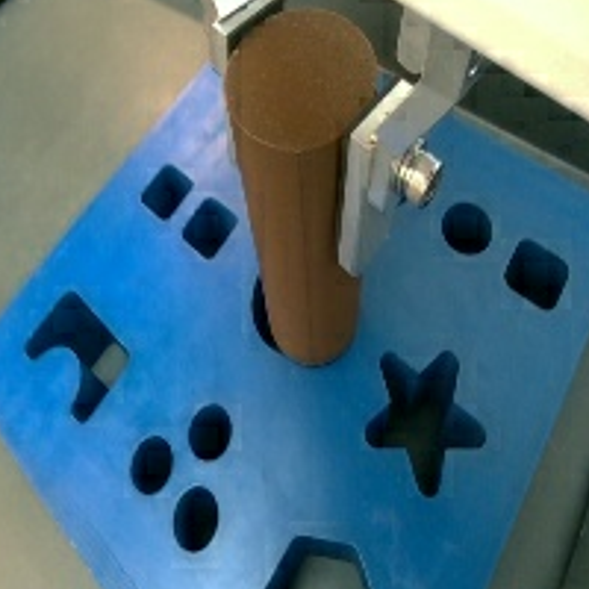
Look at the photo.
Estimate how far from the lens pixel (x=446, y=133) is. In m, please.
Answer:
0.240
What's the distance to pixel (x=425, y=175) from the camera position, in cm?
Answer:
10.8
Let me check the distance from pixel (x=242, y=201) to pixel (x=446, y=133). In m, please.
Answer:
0.109
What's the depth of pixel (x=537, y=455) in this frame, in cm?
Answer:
17.8
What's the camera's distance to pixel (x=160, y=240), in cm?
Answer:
23.5
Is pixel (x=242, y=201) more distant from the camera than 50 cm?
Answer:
no
